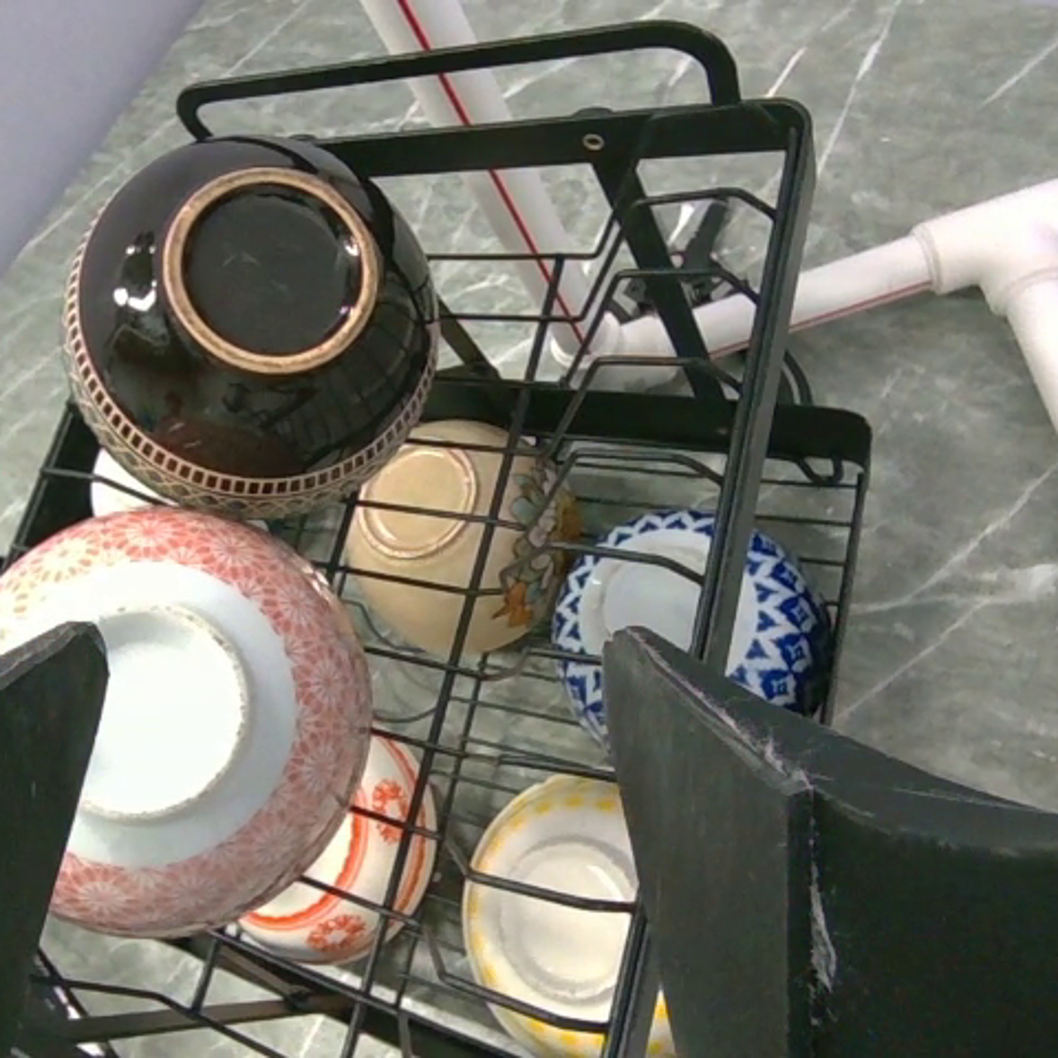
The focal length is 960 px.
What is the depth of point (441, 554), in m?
0.414
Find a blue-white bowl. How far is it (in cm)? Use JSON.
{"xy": [622, 594], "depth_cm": 37.8}
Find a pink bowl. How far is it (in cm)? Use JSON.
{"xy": [232, 739], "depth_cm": 21.1}
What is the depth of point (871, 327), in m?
0.453
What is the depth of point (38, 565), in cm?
23.5
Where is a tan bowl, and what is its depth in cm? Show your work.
Pixel: (439, 479)
Opposite edges: (388, 623), (536, 460)
Apparent size = sqrt((536 - 388)**2 + (623 - 460)**2) = 220 px
Physical size ~ 10.1 cm
Distance = focal length * physical size / apparent size = 960 * 10.1 / 220 = 44.1 cm
